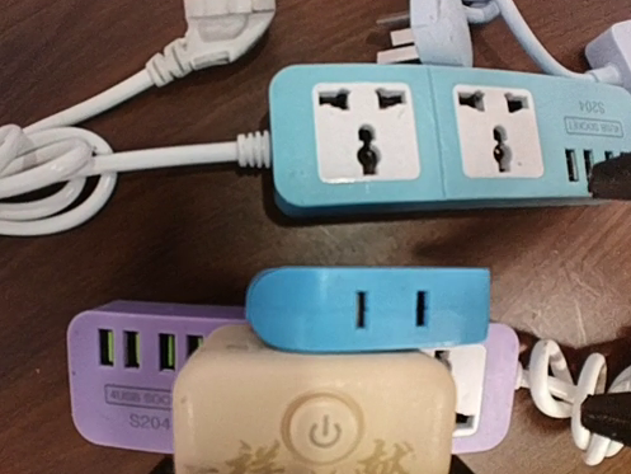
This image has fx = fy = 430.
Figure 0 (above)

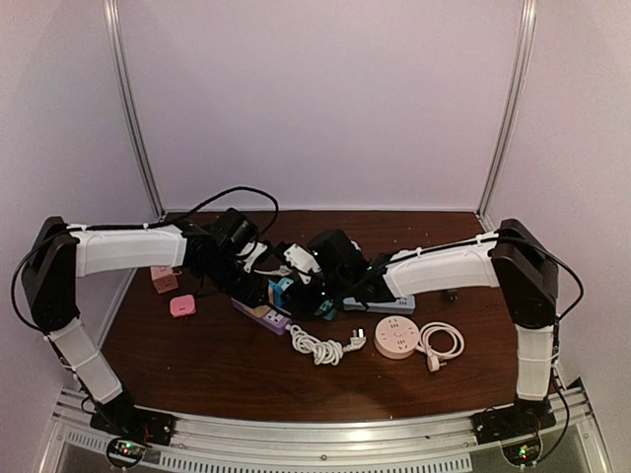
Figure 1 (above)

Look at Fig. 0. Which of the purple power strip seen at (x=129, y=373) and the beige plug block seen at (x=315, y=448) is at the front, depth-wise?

The beige plug block.

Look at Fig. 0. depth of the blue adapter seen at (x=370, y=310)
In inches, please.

3.2 inches.

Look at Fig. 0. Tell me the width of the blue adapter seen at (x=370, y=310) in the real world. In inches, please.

0.6 inches.

